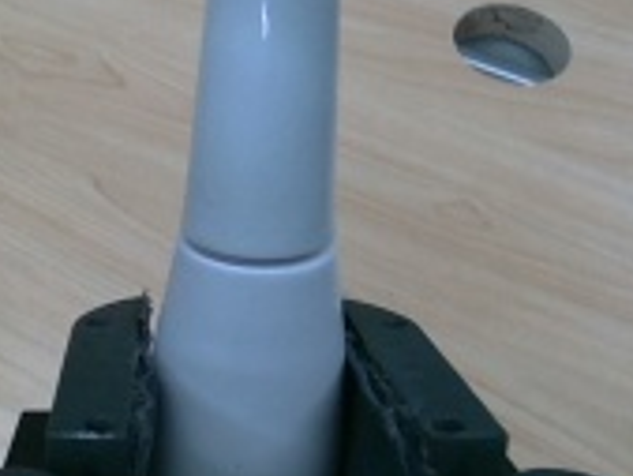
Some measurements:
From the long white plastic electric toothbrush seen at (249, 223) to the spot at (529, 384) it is 22.4 cm.
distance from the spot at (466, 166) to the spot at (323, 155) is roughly 26.1 cm
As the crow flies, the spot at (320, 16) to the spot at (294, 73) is 0.6 cm.
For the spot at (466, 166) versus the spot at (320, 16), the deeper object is the spot at (466, 166).
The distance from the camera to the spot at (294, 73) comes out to 8.1 cm.
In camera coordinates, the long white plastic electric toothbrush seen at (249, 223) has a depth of 8.2 cm.
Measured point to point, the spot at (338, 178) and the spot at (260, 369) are 24.5 cm apart.
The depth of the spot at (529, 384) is 28.6 cm.
